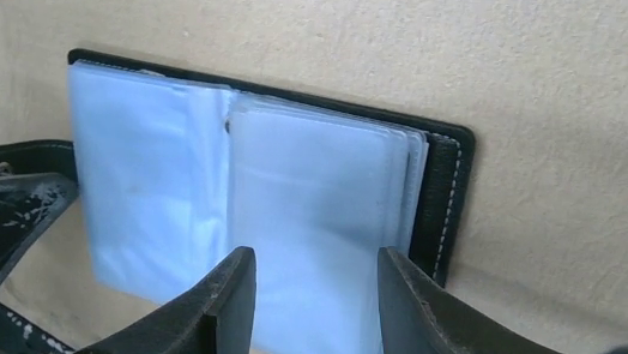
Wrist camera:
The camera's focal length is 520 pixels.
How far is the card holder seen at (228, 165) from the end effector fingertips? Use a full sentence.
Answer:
The card holder seen at (228, 165) lies roughly 5.0 centimetres from the fingertips.
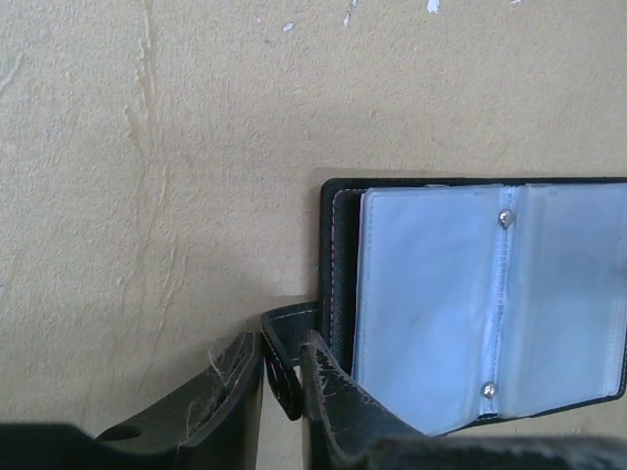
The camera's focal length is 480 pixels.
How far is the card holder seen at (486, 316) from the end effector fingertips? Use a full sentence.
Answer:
The card holder seen at (486, 316) lies roughly 8.3 centimetres from the fingertips.
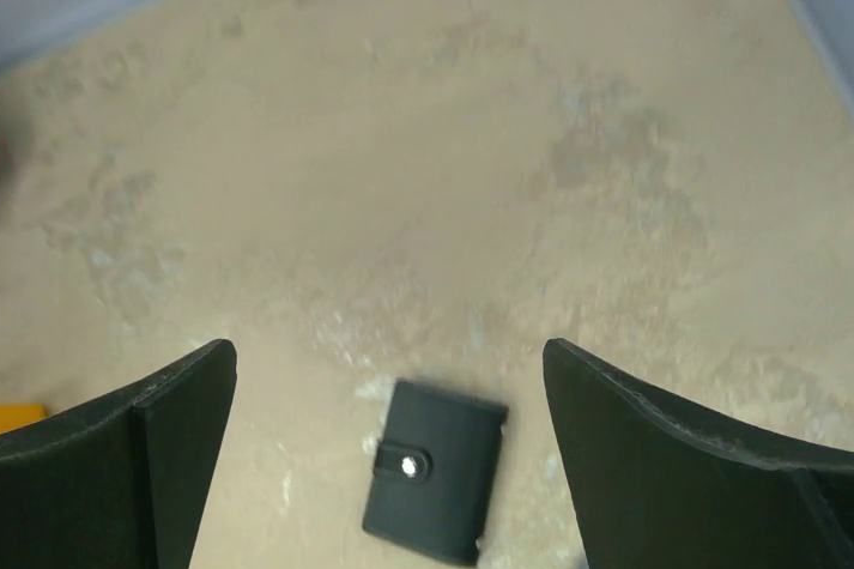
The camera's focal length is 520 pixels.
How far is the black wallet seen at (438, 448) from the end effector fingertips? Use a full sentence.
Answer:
The black wallet seen at (438, 448) lies roughly 20.8 centimetres from the fingertips.
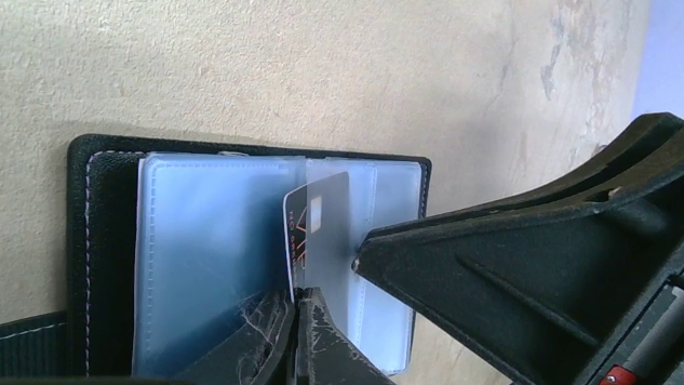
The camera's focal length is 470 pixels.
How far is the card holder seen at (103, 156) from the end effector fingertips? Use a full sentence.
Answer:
The card holder seen at (103, 156) lies roughly 7.2 centimetres from the fingertips.
